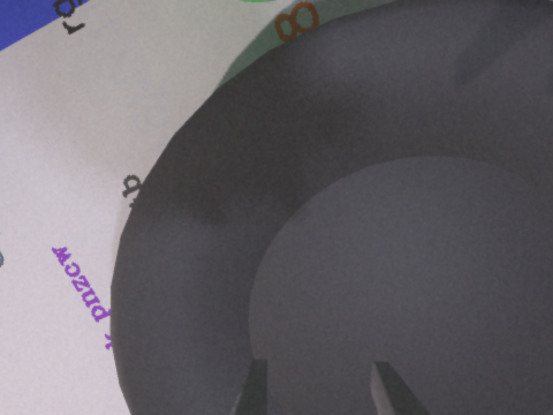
* **Euclidean the spot at pixel (173, 95)–the plate at (391, 221):** 8.0 cm.
* **camera range to the plate at (391, 221):** 15.1 cm.
* **Distance (the spot at pixel (463, 123), the spot at pixel (177, 317)):** 10.7 cm.
* **the spot at pixel (444, 4) z-depth:** 12.1 cm.
* **viewer distance to the spot at pixel (399, 292):** 15.7 cm.
* **the spot at pixel (342, 259) distance from viewpoint:** 15.5 cm.
* **the spot at pixel (225, 412) / the spot at pixel (399, 292) distance:** 7.4 cm.
* **camera depth of the spot at pixel (225, 412):** 16.4 cm.
